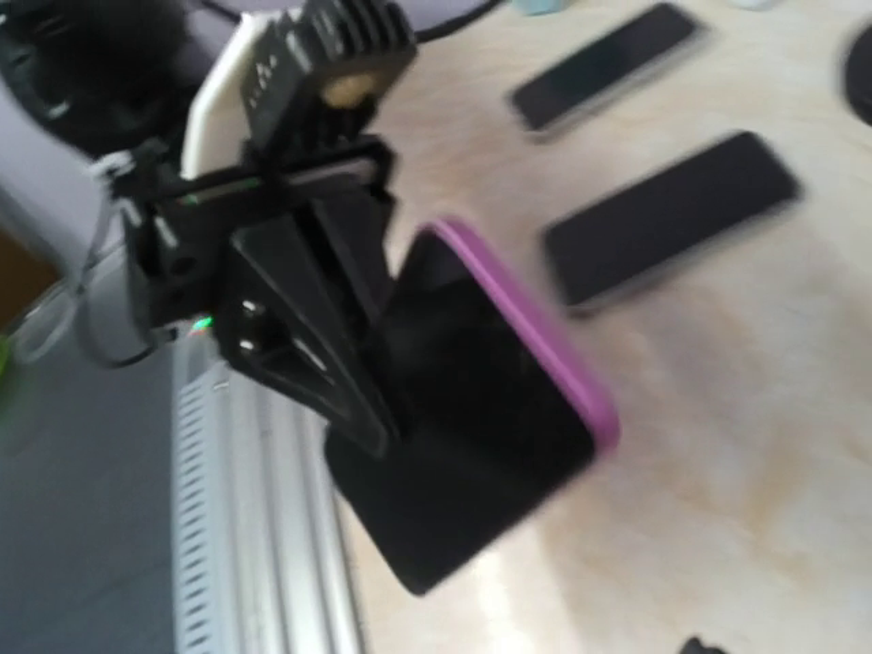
Question: The phone at pixel (616, 241) length? Tell me briefly.
Answer: 14.4 cm or so.

